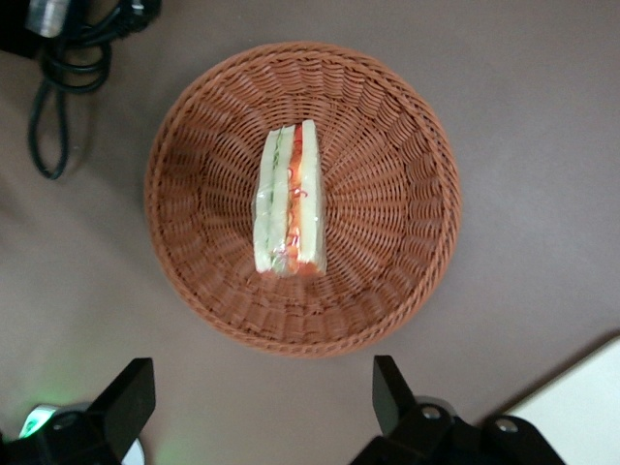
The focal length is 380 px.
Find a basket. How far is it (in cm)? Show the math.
Location: (407, 127)
Opposite edges: (268, 44), (337, 352)
Span in pixels = sqrt((337 - 268)**2 + (352 - 44)**2) = 316 px
Actual span ~ 29.0 cm
Distance = focal length * actual span / span in pixels = 380 * 29.0 / 316 = 34.9 cm
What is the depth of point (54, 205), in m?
0.427
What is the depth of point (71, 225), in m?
0.431
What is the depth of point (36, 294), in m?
0.456
